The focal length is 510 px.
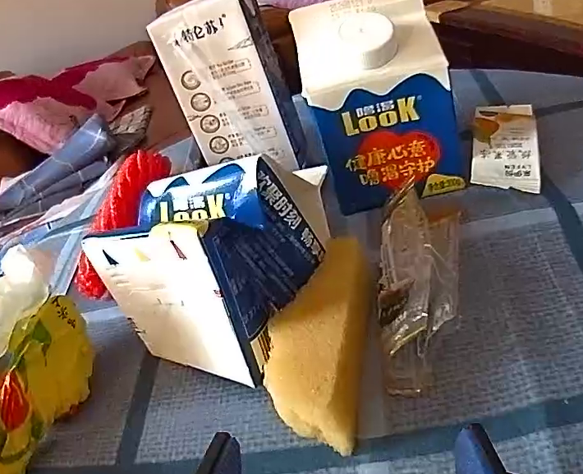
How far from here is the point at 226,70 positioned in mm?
264

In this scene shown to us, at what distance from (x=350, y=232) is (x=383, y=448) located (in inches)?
5.10

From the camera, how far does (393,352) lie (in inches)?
6.77

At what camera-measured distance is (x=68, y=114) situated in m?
1.41

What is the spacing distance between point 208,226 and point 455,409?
108 mm

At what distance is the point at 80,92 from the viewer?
157.0 centimetres

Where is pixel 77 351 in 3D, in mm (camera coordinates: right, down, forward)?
(-105, 52, 227)

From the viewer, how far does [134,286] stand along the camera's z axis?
0.20 meters

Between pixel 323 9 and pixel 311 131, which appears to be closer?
pixel 323 9

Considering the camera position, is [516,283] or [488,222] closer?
[516,283]

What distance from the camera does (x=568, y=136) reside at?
0.27 m

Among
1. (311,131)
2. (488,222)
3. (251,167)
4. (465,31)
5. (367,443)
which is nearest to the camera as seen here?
(367,443)

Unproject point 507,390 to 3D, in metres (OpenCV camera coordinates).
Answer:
(0.076, 0.053, 0.163)

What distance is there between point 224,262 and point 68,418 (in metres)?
0.13

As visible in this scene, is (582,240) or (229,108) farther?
(229,108)

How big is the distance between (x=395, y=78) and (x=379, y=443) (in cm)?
16.7

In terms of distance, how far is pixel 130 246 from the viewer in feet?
0.63

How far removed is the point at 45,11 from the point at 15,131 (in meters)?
1.27

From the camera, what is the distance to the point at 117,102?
1.67 meters

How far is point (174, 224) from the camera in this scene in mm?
177

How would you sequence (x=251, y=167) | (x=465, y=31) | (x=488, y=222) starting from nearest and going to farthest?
(x=251, y=167) < (x=488, y=222) < (x=465, y=31)

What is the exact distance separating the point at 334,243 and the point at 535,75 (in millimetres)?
239

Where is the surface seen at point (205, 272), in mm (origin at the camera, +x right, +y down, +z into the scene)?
(-30, 12, 177)
